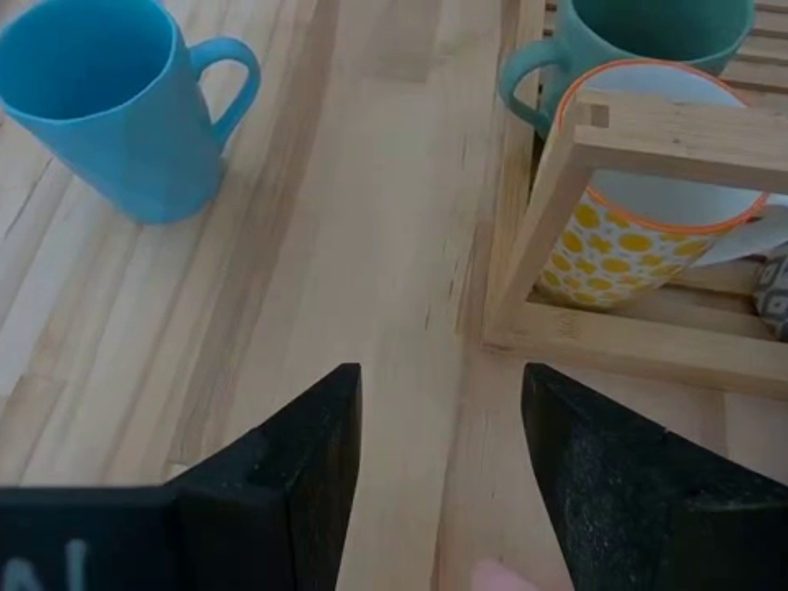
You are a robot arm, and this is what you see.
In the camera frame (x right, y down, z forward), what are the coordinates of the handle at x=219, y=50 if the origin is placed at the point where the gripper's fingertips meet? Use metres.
(-0.102, -0.144, 0.154)
